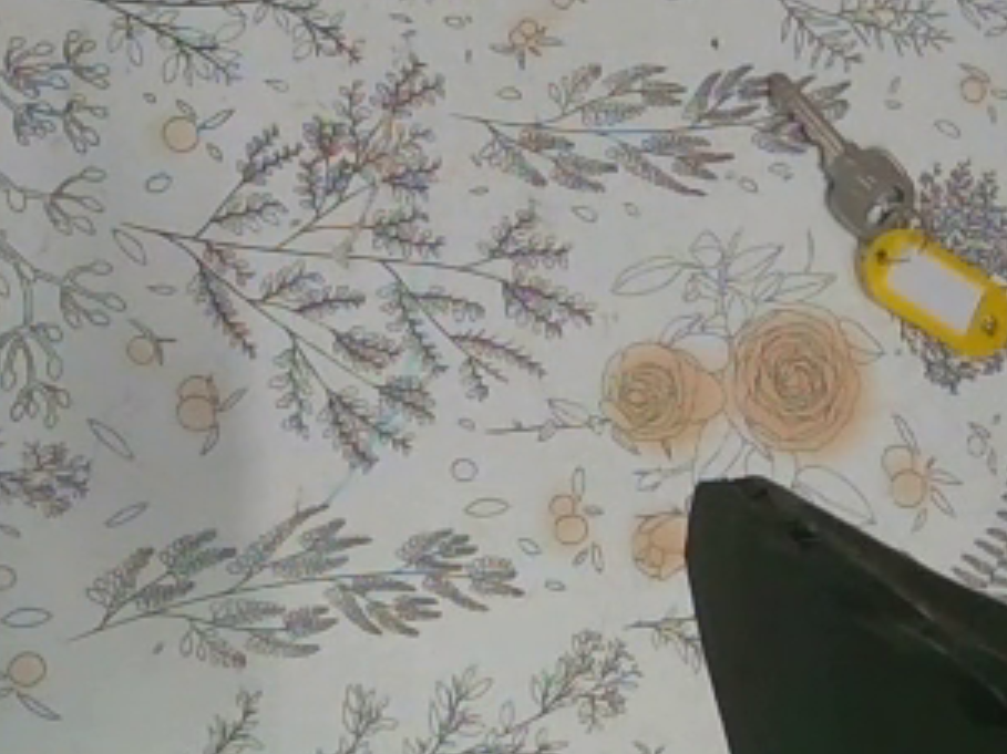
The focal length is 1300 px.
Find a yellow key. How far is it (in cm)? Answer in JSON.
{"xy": [915, 280], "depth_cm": 35.1}
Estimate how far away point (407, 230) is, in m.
0.331
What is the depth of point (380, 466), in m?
0.326
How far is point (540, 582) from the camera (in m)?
0.331
